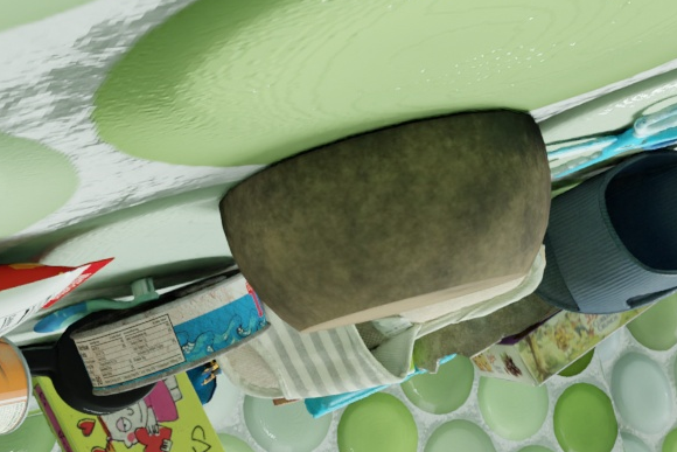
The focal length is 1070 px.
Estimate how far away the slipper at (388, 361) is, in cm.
78.3
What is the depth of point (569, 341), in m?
0.873
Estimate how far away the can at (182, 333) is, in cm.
73.7
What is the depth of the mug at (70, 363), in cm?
82.5
